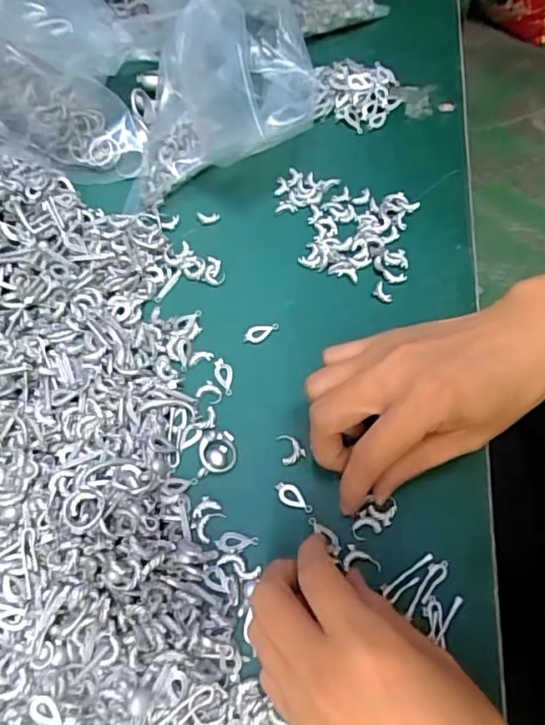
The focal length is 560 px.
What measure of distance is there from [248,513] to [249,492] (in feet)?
0.034

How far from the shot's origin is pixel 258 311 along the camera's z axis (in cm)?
32.8

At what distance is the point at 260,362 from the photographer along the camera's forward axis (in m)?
0.315

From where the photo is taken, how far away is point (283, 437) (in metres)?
0.293

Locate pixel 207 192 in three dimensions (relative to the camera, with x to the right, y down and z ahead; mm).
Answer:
(-42, -109, 368)

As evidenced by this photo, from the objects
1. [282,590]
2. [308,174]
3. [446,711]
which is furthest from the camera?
[308,174]

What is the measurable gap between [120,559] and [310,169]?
0.854 feet

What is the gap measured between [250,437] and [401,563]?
9.7 centimetres

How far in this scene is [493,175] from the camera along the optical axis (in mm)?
1345

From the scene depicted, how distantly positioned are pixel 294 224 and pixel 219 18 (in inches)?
4.77

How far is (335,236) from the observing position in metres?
0.347

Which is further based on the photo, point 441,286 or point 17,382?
point 441,286

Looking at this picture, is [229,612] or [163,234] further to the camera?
[163,234]

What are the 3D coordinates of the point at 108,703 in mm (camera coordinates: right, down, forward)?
(-70, 146, 235)

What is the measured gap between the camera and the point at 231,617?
252 millimetres

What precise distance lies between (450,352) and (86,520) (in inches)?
7.18

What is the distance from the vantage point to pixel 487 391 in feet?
0.789

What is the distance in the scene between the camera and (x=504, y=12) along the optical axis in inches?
59.83

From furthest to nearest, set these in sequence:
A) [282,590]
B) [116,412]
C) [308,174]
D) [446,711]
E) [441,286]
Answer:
[308,174] > [441,286] > [116,412] > [282,590] > [446,711]

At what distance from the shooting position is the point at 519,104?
1.481 metres

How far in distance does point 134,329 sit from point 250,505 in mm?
119

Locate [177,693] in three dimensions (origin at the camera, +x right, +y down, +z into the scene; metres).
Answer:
(-0.041, 0.142, 0.235)
